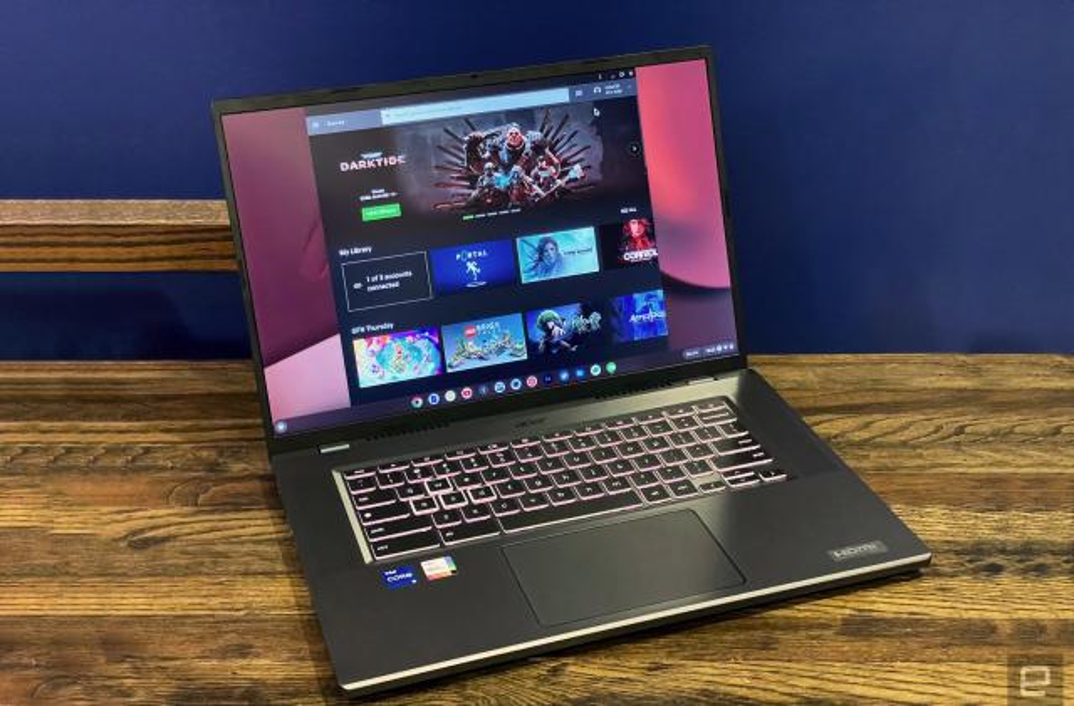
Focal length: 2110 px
* **distance camera to the backlit keyboard located at (556, 477):** 1.39 meters.
* **depth excess of the spot at pixel (834, 260) over the silver trim edge located at (633, 622):** 0.38 meters.
* **the laptop lid distance to camera:** 1.44 meters.
